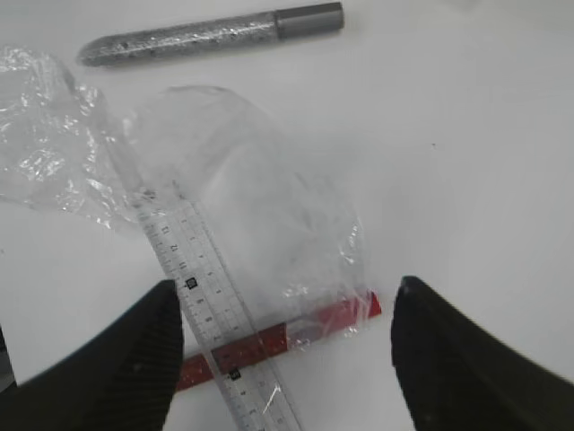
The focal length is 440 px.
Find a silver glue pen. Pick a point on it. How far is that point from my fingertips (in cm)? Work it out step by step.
Where the fingertips would meet: pixel (284, 291), depth ≈ 12.1 cm
Silver glue pen: pixel (205, 37), depth ≈ 21.4 cm
Ahead = object depth - fingertip depth = 21.4 - 12.1 = 9.3 cm
Right of the fingertips ≈ -3.9 cm
Down from the fingertips ≈ -10.4 cm
Total distance = √(ahead² + right² + down²) = √(9.3² + (-3.9)² + (-10.4)²) = 14.5 cm
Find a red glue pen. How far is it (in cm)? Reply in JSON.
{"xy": [337, 316], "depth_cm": 23.5}
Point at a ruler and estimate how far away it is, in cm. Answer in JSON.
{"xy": [193, 269], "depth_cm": 23.0}
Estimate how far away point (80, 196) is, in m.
0.232
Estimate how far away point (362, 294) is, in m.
0.236
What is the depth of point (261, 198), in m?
0.232
